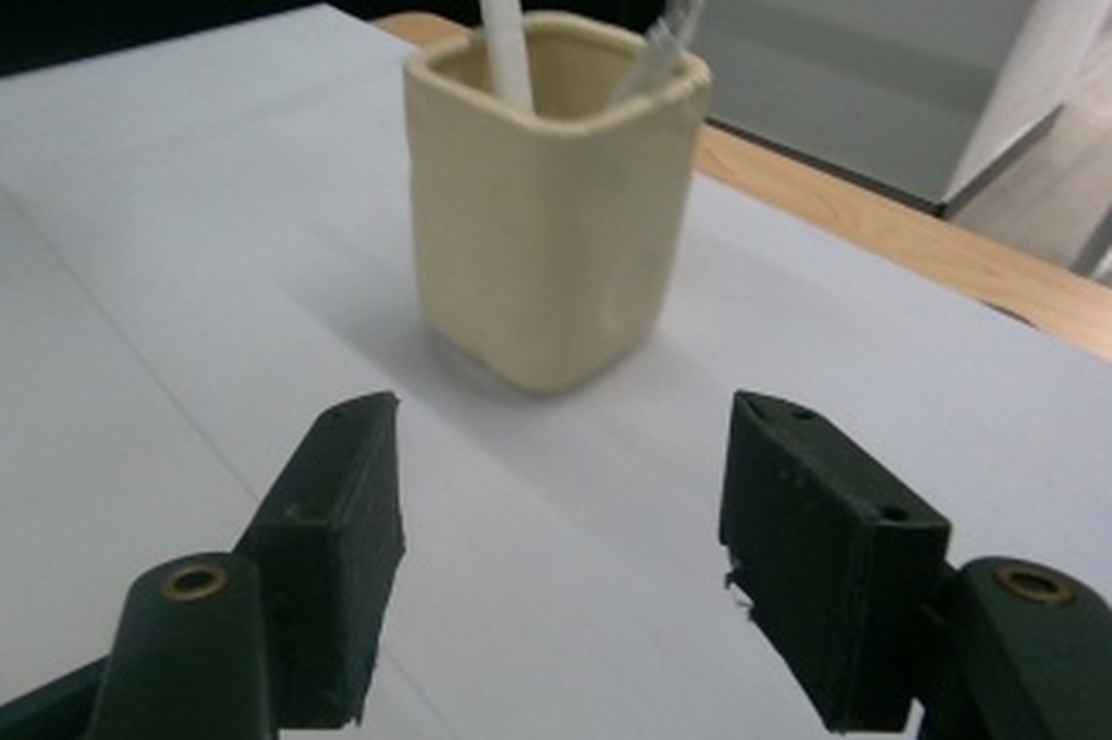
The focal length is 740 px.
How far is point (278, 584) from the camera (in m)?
0.073
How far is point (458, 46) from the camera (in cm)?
25.0
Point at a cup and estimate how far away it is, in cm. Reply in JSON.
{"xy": [550, 189], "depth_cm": 21.5}
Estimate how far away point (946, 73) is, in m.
1.408
